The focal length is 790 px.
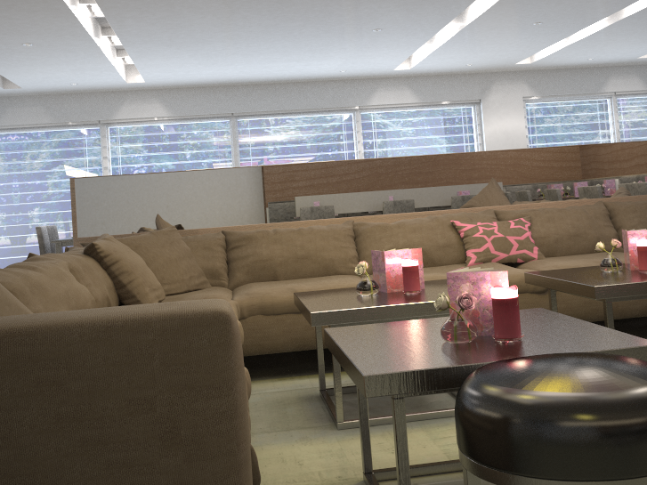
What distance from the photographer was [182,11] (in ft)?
21.5

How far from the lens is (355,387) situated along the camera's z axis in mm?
3251

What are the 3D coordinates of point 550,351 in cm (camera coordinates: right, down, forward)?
(49, 23, 174)

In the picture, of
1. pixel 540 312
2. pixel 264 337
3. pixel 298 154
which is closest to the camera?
pixel 540 312

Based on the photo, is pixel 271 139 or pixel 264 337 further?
pixel 271 139

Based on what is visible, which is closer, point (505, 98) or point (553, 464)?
point (553, 464)

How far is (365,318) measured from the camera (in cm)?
267

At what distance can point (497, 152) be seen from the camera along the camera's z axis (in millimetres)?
4512

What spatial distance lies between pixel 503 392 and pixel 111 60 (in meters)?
8.03

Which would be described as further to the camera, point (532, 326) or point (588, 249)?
point (588, 249)

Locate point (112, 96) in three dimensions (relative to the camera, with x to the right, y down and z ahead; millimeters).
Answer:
(-2840, -1961, 10494)

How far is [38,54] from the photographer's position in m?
7.90

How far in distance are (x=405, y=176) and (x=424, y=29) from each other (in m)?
3.99

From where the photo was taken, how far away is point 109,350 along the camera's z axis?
1159 millimetres

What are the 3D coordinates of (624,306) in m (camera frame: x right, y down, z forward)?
(1.42, 0.30, 3.74)

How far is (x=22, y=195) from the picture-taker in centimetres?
1056

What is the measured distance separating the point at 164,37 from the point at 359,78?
13.0 ft

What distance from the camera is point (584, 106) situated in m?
11.5

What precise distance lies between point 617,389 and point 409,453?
122cm

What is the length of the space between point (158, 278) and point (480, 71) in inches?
329

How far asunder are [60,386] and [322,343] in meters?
2.12

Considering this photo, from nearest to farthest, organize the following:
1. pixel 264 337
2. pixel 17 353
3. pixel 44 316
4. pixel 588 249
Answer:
pixel 17 353 → pixel 44 316 → pixel 264 337 → pixel 588 249

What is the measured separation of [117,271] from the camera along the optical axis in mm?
3118
